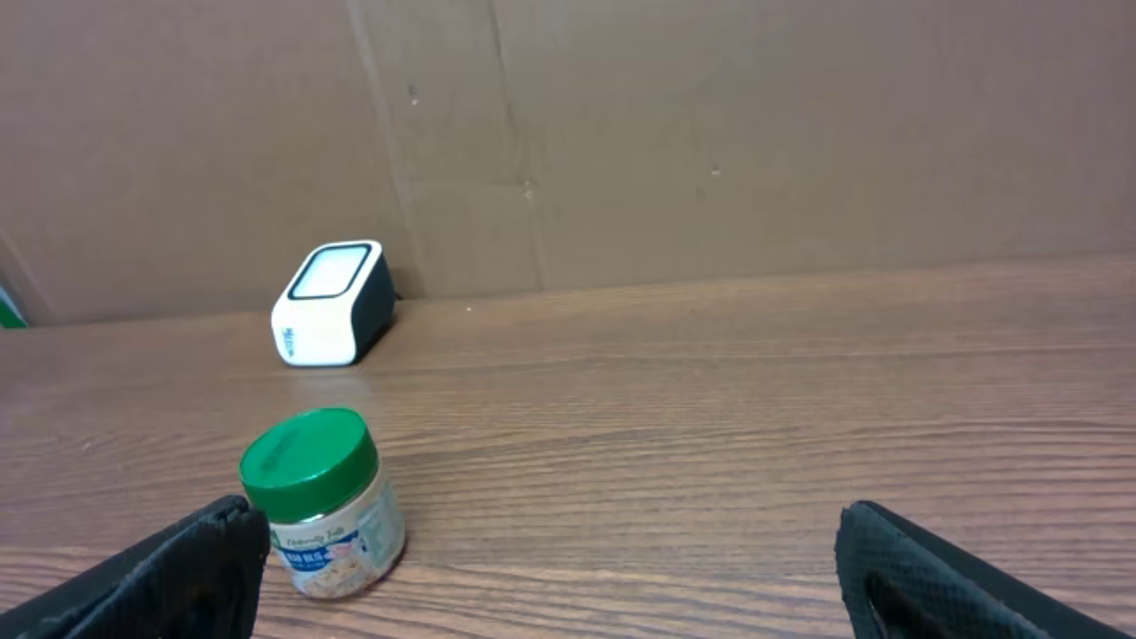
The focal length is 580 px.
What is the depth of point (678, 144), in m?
0.563
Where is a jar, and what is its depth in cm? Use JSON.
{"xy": [313, 478], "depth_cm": 27.8}
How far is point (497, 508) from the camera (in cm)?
35.8
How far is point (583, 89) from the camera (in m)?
0.556
